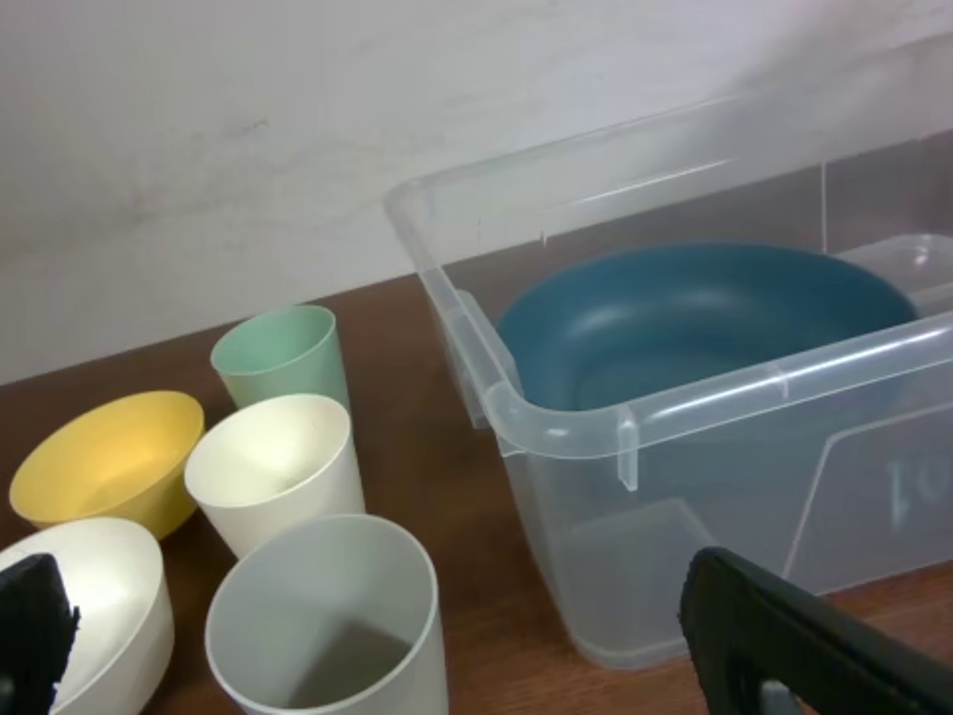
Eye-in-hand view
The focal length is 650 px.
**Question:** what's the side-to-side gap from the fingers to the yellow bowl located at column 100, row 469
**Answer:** Left by 19.0 cm

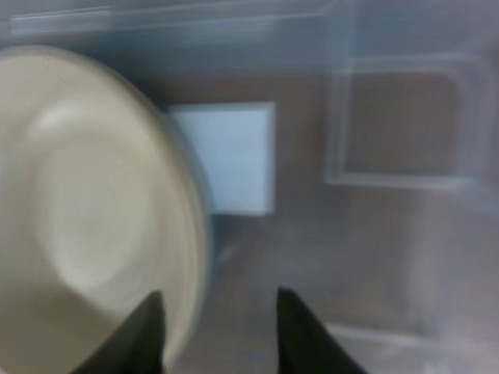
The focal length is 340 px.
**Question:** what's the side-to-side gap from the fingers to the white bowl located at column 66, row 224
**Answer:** Left by 10.9 cm

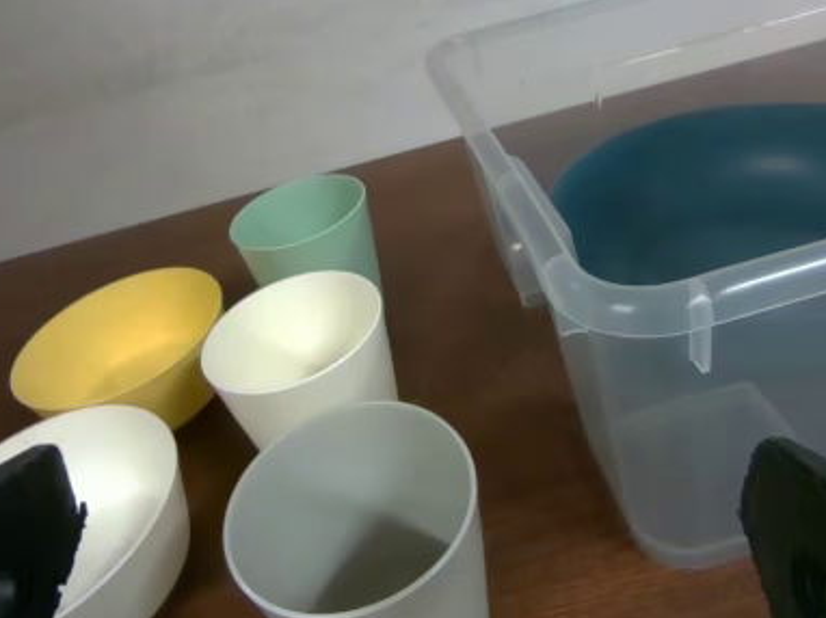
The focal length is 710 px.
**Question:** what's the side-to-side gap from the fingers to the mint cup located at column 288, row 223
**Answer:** Left by 7.3 cm

